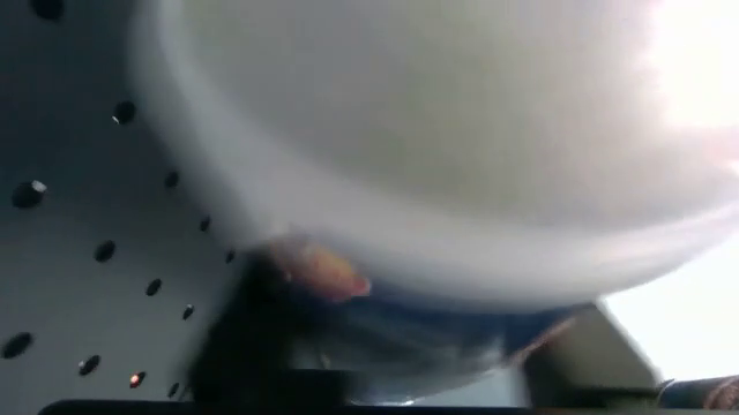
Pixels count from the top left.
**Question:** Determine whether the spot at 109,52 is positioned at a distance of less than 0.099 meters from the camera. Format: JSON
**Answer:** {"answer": true}

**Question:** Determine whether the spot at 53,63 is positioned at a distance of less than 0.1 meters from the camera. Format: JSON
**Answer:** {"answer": true}

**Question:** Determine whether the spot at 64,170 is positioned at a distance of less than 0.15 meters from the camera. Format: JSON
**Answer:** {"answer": true}

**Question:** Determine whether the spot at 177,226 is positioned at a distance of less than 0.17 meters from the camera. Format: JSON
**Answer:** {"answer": true}

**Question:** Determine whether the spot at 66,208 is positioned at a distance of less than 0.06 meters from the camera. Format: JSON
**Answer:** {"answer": false}

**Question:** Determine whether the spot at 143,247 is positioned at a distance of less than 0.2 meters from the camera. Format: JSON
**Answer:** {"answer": true}

